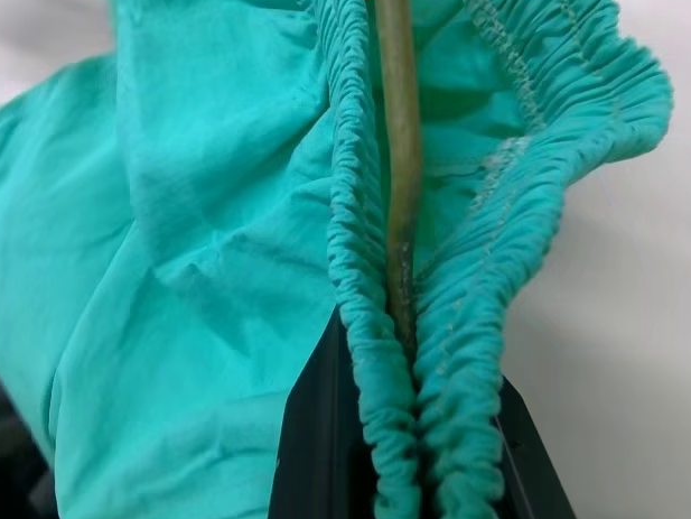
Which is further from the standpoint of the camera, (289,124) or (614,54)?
(289,124)

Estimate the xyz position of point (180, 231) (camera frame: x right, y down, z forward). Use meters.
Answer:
(-0.049, -0.008, 0.130)

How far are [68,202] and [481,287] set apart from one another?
177mm

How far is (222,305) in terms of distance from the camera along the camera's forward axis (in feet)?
0.41

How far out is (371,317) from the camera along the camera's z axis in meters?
0.06

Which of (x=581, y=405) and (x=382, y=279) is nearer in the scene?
(x=382, y=279)

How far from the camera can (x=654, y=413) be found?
0.15m

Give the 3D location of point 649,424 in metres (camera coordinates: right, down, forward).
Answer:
(0.105, 0.057, 0.150)

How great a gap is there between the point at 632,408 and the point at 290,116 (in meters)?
0.15

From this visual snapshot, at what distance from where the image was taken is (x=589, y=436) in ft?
0.50

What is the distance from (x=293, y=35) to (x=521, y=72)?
0.07m

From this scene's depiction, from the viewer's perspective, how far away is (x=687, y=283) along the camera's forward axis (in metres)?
0.16

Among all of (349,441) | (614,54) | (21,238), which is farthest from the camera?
(21,238)

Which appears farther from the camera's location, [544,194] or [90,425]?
[90,425]

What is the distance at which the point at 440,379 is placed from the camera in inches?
2.40

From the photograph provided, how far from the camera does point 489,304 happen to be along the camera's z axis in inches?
2.38

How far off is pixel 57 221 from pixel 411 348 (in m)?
0.17

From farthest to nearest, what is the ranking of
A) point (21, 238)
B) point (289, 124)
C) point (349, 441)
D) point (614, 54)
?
1. point (21, 238)
2. point (289, 124)
3. point (614, 54)
4. point (349, 441)

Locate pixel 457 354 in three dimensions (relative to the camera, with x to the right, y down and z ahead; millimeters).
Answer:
(15, 13, 61)

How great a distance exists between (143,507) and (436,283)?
0.359 feet

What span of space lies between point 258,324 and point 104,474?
0.224 ft

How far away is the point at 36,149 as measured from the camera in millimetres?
189

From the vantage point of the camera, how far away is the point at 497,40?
98 mm
